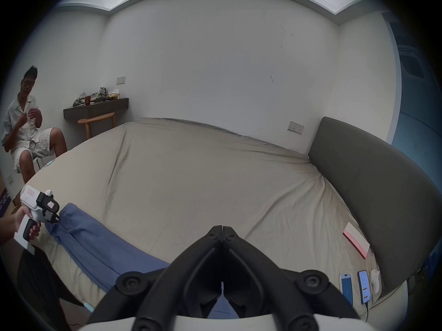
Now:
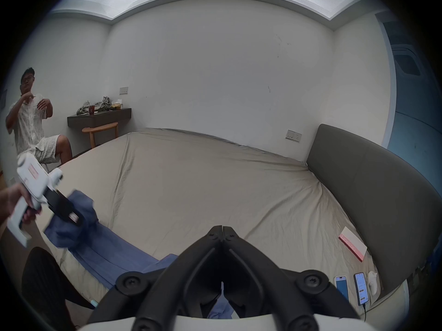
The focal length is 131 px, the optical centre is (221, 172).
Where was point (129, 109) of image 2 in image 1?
[126, 99]
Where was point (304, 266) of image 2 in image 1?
[308, 263]
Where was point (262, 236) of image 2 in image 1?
[266, 232]
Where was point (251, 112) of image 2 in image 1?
[253, 101]
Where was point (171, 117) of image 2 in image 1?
[169, 106]
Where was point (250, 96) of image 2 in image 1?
[252, 86]
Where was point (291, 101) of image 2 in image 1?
[294, 92]
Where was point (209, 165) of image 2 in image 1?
[209, 155]
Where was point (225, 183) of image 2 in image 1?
[226, 174]
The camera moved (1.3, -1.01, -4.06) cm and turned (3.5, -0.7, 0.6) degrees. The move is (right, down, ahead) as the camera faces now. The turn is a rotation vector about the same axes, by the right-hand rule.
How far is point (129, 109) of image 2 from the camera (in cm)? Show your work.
Same point in image 1: (126, 99)
Lens distortion: too large to triangulate
Depth by eye ≈ 131.2 cm
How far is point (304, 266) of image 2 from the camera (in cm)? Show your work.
Same point in image 1: (308, 263)
Lens distortion: too large to triangulate
Depth by eye ≈ 31.5 cm
